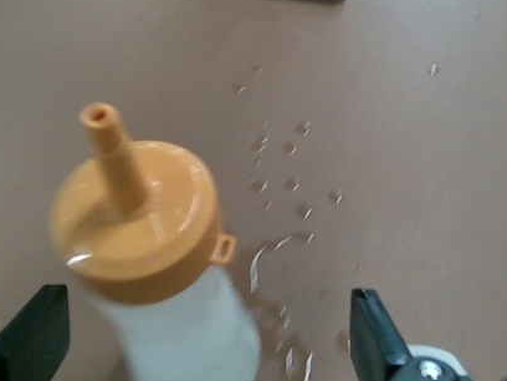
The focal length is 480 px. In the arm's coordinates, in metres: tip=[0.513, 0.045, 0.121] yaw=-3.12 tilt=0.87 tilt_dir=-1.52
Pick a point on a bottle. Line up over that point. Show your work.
Bottle: pixel (136, 227)
Where the gripper would land: (228, 367)
Gap right in the picture ≈ -0.022 m
Gap up in the picture ≈ 0.010 m
Picture right, in the arm's axes = (cos(yaw), sin(yaw)) = (cos(-3.12), sin(-3.12)) = (-1.000, -0.022)
Picture up, in the arm's axes = (-sin(yaw), cos(yaw)) = (0.022, -1.000)
Move = gap right · picture right + gap up · picture up = -0.022 · (-1.000, -0.022) + 0.010 · (0.022, -1.000) = (0.022, -0.010) m
Goal = tip + move = (0.513, 0.045) + (0.022, -0.010) = (0.535, 0.035) m
Length of the move = √(0.022² + (-0.010)²) = 0.024 m
Lined up before the move (within 0.02 m)? 0.024 ≥ 0.02, so no
